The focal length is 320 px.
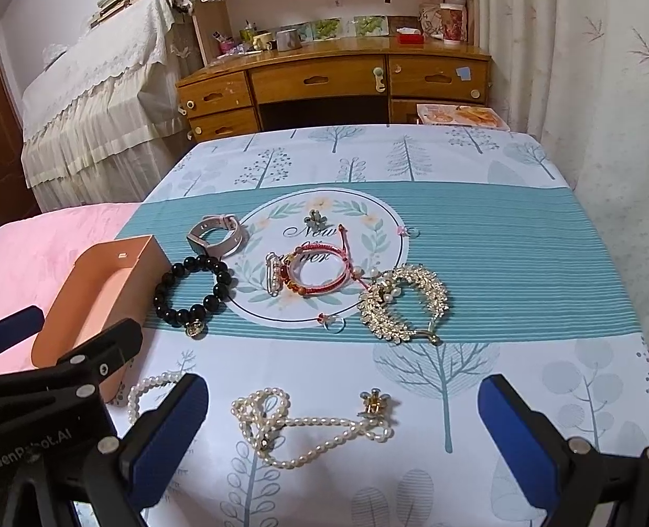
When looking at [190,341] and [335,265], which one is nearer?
[190,341]

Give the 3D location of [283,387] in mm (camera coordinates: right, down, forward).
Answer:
(-31, 91, 225)

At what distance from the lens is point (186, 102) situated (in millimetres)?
1115

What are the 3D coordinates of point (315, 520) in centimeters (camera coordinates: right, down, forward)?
(-0.8, 15.9, 15.3)

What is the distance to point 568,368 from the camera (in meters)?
0.187

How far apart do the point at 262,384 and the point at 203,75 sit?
48.53 inches

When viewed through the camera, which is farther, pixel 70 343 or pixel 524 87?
pixel 524 87

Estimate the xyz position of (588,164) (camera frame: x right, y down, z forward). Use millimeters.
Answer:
(382, -155, 335)

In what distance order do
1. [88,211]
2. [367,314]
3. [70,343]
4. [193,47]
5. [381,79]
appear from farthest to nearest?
[193,47] > [381,79] > [88,211] > [70,343] > [367,314]

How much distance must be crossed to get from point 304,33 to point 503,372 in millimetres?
1638

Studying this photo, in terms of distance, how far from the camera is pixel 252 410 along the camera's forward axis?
214mm

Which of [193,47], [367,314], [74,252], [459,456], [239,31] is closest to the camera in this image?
[459,456]

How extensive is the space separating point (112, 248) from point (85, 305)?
0.269 feet

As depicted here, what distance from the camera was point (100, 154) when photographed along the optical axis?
1238 millimetres

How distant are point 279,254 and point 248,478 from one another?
0.214 meters

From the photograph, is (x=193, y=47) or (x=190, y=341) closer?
(x=190, y=341)

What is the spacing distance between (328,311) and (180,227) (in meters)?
0.254

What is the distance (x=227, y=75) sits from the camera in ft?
3.333

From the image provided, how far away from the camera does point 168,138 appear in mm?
1226

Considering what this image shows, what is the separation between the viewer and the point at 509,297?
24.5 cm

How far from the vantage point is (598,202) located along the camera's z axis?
1.078 ft

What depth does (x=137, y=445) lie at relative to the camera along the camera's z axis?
0.063 metres

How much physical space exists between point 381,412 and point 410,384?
0.031 metres
